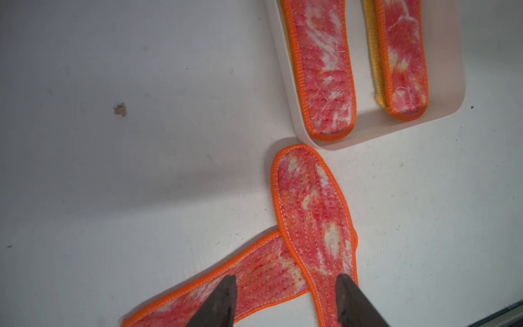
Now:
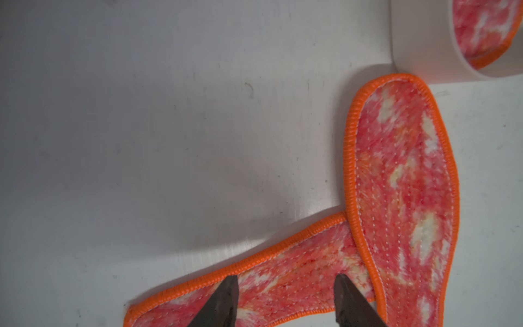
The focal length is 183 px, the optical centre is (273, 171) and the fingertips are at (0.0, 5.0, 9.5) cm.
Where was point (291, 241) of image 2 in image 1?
[244, 253]
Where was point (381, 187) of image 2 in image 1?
[298, 210]
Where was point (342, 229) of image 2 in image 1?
[278, 240]
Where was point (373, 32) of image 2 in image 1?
[282, 119]
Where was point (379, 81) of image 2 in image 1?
[286, 149]
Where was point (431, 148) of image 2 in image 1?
[324, 183]
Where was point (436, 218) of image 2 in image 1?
[337, 226]
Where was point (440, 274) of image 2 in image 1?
[349, 264]
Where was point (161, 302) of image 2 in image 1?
[149, 311]
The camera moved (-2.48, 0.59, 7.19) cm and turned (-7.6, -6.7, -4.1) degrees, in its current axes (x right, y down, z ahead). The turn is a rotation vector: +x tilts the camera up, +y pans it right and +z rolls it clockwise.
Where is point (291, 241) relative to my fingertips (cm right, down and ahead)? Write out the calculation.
Match in image 1: (244, 253)
Lens distortion: small
With the camera's turn undone = (244, 253) rotated by (7.6, 6.7, 4.1) degrees = (262, 223)
Disparity in x = 262 - 291 = -29 px
Pixels from centre = 262 - 273 = -11 px
Depth = (focal length * move right - pixels from centre * move ahead) / disparity = (183 * (-2.48) - (-11) * 7.19) / (-29) = (-453.84 - (-79.09)) / (-29) = -374.75 / (-29) = 12.9 cm
Right of the camera ~ 1.2 cm
Down from the camera ~ 4.6 cm
From the fingertips = (right, down, depth) - fingertips = (1.2, 4.6, 12.9) - (0.0, 5.0, 9.5) = (1.2, -0.4, 3.4) cm
Between the fingers? no
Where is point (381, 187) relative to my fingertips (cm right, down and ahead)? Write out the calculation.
Match in image 1: (298, 210)
Lens distortion: small
With the camera's turn undone = (298, 210) rotated by (7.6, 6.7, 4.1) degrees = (318, 188)
Disparity in x = 318 - 381 = -63 px
Pixels from centre = 318 - 273 = 45 px
Depth = (focal length * move right - pixels from centre * move ahead) / disparity = (183 * (-2.48) - 45 * 7.19) / (-63) = (-453.84 - 323.55) / (-63) = -777.39 / (-63) = 12.3 cm
Right of the camera = (x - centre x) * depth / focal length = (381 - 273) * 12.3 / 183 = 7.3 cm
Down from the camera = (y - centre y) * depth / focal length = (187 - 171) * 12.3 / 183 = 1.1 cm
From the fingertips = (right, down, depth) - fingertips = (7.3, 1.1, 12.3) - (0.0, 5.0, 9.5) = (7.3, -3.9, 2.8) cm
Between the fingers? no
